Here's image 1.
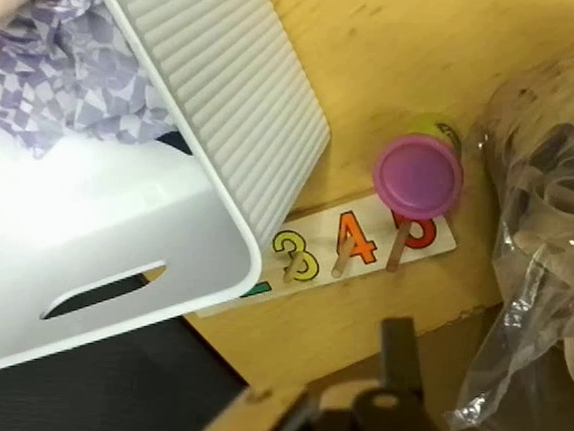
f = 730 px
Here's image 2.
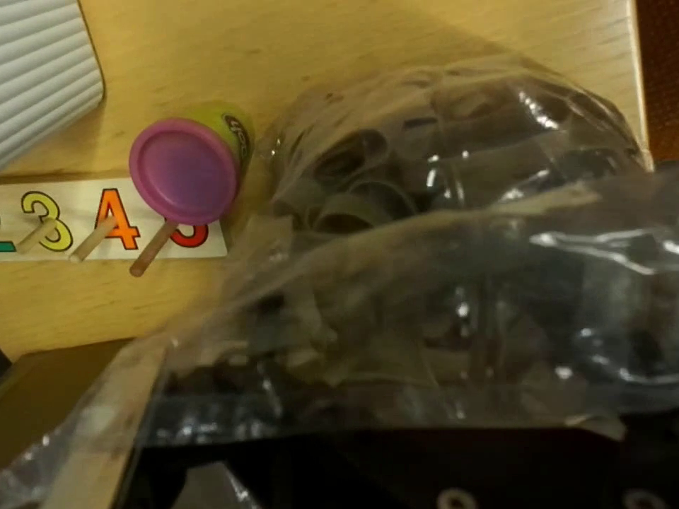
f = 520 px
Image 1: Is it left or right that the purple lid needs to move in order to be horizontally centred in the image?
left
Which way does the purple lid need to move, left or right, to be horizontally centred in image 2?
right
